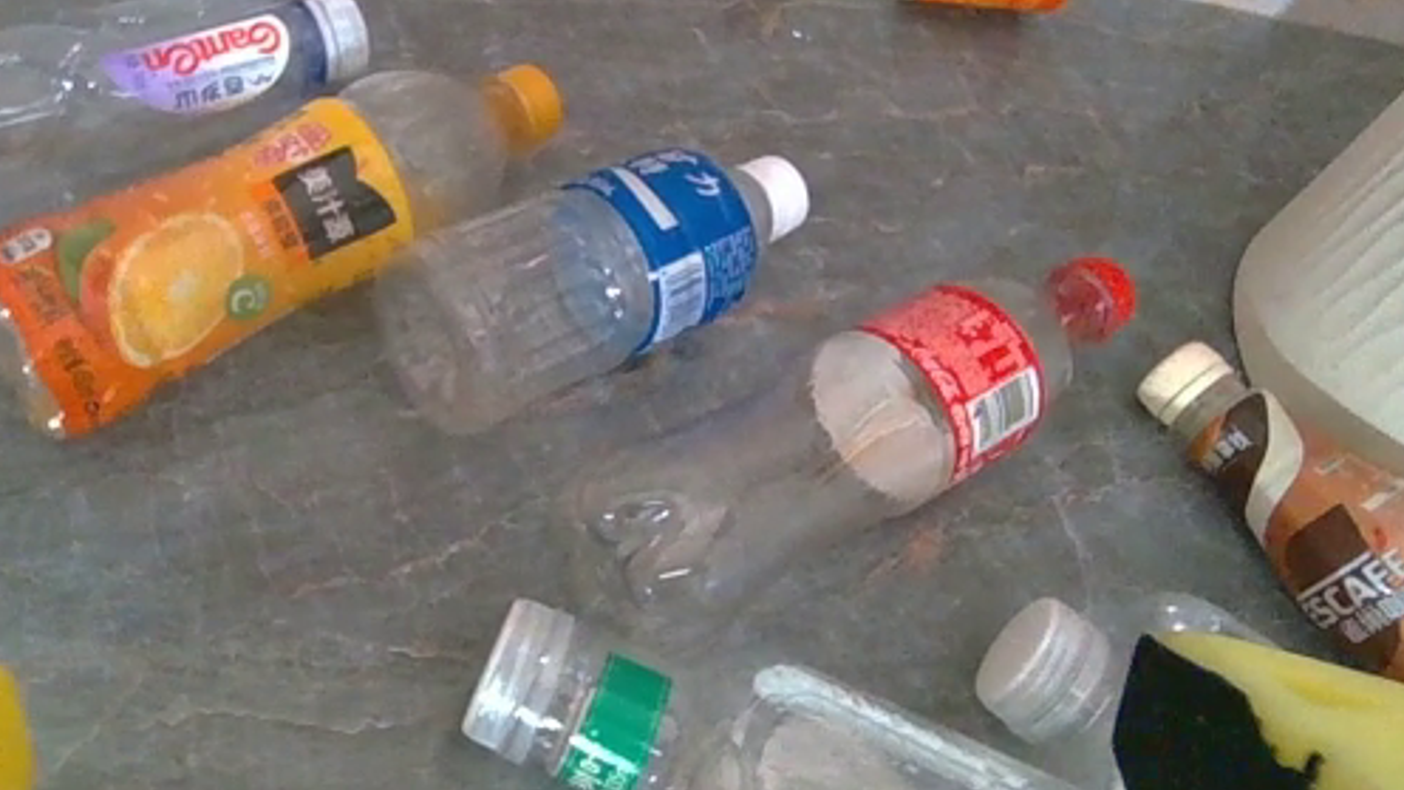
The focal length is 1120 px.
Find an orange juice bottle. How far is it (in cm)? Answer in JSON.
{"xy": [120, 293], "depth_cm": 31.0}
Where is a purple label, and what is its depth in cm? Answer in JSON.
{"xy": [208, 69], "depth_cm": 37.6}
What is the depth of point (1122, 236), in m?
0.498
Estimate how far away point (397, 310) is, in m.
0.354
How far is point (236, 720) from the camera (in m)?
0.309
